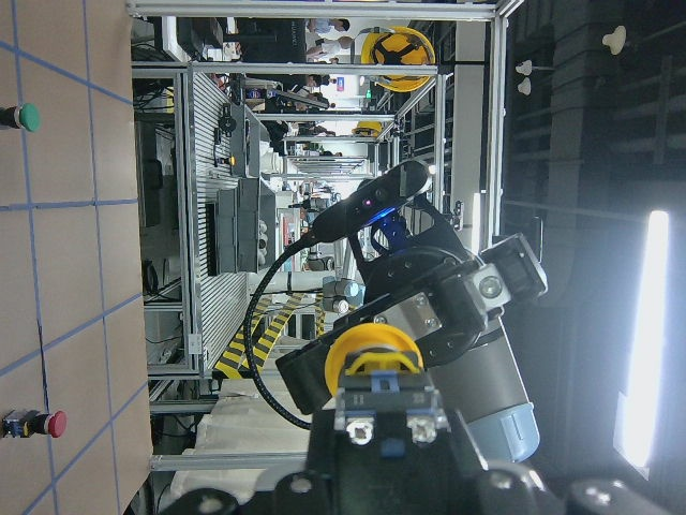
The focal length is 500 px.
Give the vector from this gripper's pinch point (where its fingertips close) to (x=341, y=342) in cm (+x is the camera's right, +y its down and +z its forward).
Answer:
(-1.4, -2.5, 3.5)

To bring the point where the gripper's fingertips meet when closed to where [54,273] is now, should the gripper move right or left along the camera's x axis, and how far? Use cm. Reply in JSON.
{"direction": "left", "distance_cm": 53.2}

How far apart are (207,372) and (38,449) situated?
1.23 meters

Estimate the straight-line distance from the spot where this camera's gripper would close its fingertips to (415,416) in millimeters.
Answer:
29

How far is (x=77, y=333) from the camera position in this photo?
0.97 m

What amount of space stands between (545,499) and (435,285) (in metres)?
0.16

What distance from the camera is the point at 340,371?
0.18 metres

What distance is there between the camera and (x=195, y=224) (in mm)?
1909

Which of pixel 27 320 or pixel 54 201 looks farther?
pixel 54 201

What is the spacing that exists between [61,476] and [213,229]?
140.9 cm

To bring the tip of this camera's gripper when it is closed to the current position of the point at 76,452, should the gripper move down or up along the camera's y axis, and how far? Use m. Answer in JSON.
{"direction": "down", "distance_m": 0.315}

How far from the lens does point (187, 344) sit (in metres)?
1.97

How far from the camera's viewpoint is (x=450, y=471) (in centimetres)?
12.3

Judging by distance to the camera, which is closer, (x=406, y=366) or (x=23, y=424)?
(x=406, y=366)

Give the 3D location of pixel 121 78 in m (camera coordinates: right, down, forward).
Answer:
(-0.538, -0.434, 1.191)

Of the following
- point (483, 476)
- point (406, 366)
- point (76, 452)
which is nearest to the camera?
point (483, 476)

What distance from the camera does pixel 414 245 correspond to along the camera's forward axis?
0.32 metres

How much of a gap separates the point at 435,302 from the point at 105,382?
40.88 inches

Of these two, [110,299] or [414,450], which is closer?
[414,450]

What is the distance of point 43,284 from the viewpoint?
85.2 centimetres

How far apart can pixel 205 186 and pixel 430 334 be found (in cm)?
191.4

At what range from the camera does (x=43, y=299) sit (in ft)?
2.79

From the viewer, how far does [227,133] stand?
2.40 m

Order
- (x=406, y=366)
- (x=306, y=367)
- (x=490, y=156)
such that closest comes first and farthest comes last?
(x=406, y=366), (x=306, y=367), (x=490, y=156)

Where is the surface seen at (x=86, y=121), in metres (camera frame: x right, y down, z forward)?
(-0.528, -0.280, 1.009)

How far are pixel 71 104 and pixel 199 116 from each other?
41.90 inches

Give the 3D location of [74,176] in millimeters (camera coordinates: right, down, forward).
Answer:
(-526, -161, 963)
